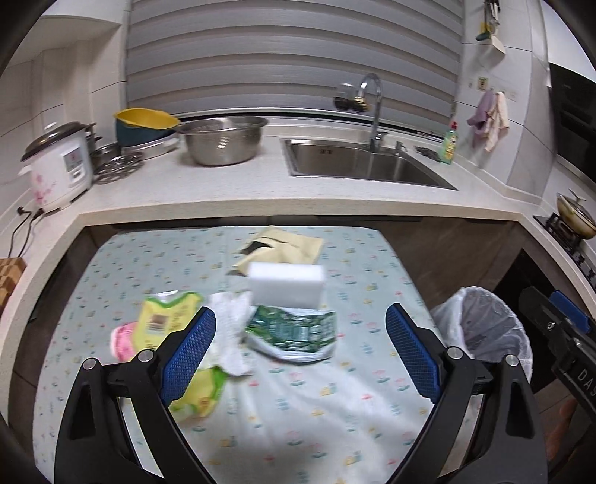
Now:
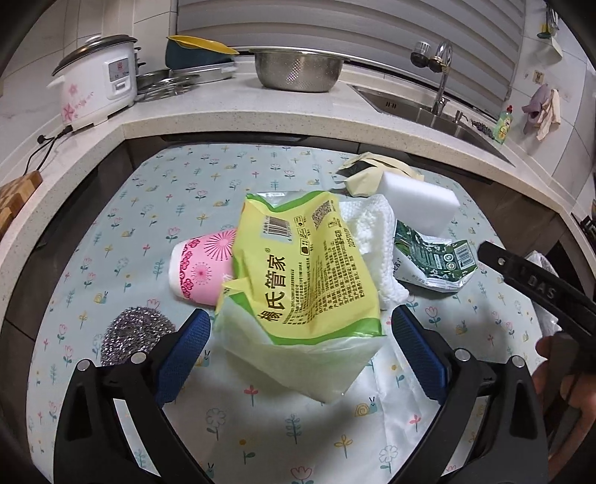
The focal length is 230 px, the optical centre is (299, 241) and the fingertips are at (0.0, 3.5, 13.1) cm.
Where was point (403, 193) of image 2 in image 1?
[265, 281]
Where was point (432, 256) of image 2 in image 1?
[299, 329]
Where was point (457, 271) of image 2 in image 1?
[318, 343]
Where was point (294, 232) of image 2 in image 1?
[167, 327]
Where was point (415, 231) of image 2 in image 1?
[282, 309]
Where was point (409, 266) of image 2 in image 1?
[261, 345]
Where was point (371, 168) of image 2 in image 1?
[261, 249]
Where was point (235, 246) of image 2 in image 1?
[133, 337]
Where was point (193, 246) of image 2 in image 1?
[122, 331]
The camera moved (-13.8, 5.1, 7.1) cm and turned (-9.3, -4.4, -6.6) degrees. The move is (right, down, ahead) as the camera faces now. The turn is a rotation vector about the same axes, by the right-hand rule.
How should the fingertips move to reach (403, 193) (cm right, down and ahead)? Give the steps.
Same point in image 1: (265, 281)
Lens distortion: too large to triangulate
Estimated depth ≈ 22.6 cm
Right of the camera ≈ 11.3 cm
Down from the camera ≈ -5.2 cm
From the fingertips = (right, down, depth) − fingertips = (11.3, -5.2, 22.6) − (0.0, 3.5, 13.1) = (11.3, -8.7, 9.5) cm
Would the fingertips close on that exact spot? no
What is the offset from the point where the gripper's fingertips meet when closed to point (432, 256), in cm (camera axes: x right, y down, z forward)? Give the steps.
Same point in image 1: (299, 329)
Lens distortion: too large to triangulate
Estimated depth ≈ 22.8 cm
Right of the camera ≈ 15.0 cm
Down from the camera ≈ 1.6 cm
From the fingertips = (right, down, depth) − fingertips = (15.0, 1.6, 22.8) − (0.0, 3.5, 13.1) = (15.0, -1.9, 9.7) cm
Would the fingertips close on that exact spot? no
